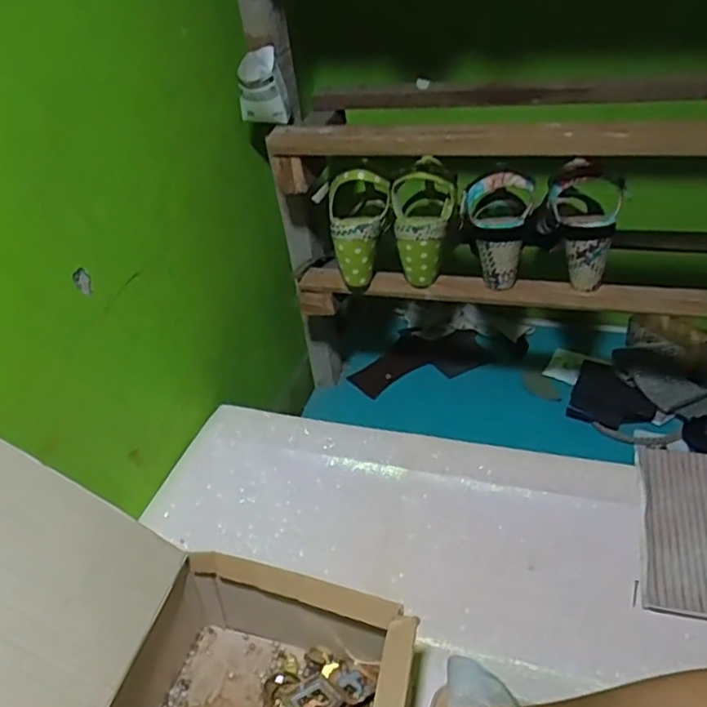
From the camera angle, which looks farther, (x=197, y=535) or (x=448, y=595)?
(x=197, y=535)

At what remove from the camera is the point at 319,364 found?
3.382 ft

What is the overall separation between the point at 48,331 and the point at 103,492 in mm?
173

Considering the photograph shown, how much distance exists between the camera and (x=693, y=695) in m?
0.326

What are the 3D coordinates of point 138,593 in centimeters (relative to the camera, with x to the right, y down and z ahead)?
(-16.5, 18.4, 49.3)

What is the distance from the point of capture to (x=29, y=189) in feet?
1.724

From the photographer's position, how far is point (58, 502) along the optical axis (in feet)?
1.614

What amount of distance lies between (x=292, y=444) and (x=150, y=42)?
1.490ft

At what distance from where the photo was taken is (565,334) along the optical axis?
3.674ft

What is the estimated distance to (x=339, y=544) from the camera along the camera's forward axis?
64.9 centimetres

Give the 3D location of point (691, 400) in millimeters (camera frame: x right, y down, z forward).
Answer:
(469, 65, 890)

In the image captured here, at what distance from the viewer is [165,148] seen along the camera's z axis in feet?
2.312

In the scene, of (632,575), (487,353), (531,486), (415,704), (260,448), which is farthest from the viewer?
(487,353)

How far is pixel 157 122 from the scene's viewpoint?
0.680 m

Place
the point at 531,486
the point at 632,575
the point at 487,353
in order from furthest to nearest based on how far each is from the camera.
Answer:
the point at 487,353
the point at 531,486
the point at 632,575

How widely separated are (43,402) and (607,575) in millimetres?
535

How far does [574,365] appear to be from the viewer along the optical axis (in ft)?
3.298

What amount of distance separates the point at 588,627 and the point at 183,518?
1.368 feet

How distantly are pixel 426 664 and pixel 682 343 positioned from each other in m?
0.660

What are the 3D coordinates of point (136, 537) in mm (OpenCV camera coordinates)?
(-173, 147, 514)

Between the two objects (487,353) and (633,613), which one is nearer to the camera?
(633,613)

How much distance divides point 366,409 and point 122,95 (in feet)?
1.917

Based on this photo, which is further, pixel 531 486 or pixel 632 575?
pixel 531 486
